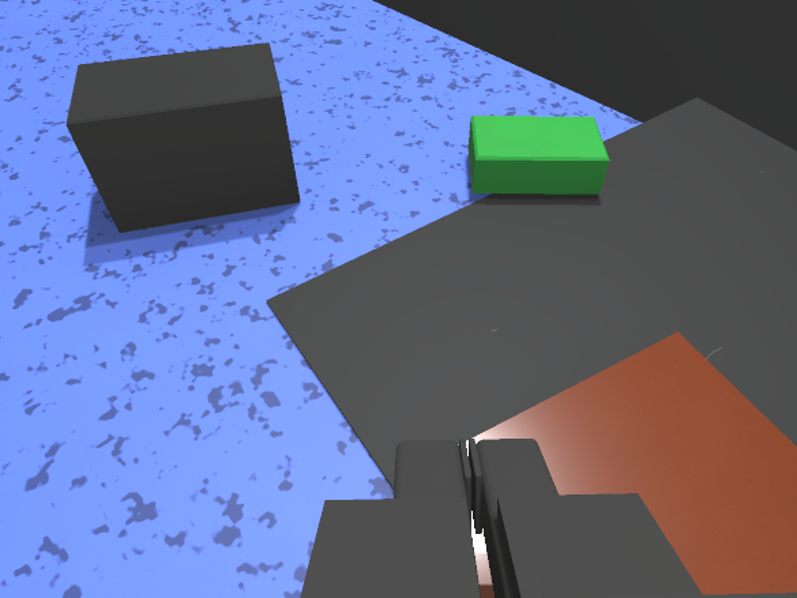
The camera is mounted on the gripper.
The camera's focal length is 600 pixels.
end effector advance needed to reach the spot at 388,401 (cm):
5.8
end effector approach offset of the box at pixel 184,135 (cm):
10.6
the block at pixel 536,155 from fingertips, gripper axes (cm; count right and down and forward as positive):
(3.9, -6.6, 13.1)
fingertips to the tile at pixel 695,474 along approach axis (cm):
3.4
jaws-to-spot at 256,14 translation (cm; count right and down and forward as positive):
(-11.3, -15.2, 28.7)
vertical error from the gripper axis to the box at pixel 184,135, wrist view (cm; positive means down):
-7.3
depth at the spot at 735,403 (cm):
18.7
